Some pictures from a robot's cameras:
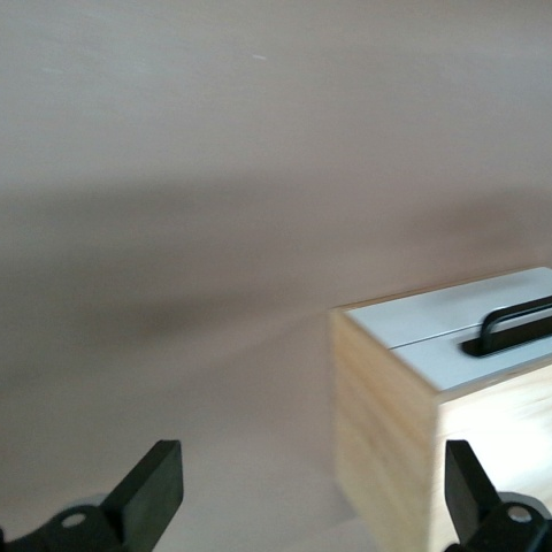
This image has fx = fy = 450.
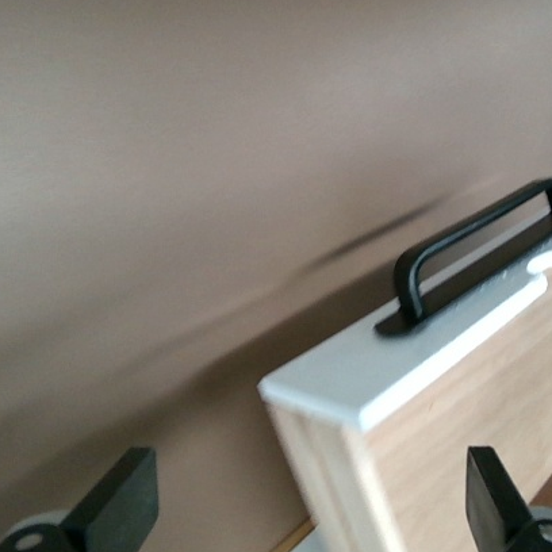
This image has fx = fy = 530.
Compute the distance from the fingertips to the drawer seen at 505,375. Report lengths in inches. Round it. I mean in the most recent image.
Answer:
10
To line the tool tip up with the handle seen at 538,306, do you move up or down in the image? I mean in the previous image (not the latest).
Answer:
up
